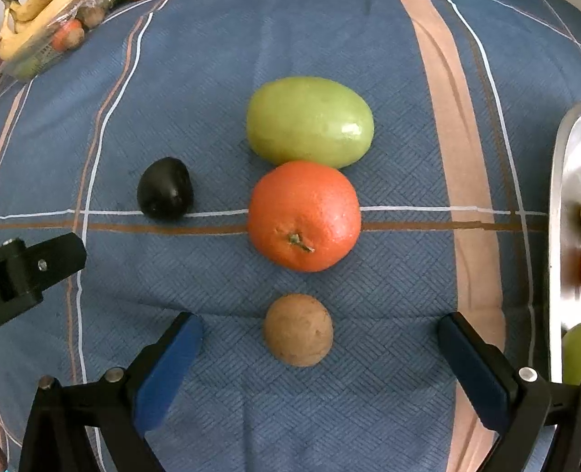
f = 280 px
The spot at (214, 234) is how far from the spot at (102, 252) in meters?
0.067
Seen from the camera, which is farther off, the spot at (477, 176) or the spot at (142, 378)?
spot at (477, 176)
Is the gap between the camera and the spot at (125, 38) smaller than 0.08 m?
No
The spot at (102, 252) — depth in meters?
0.123
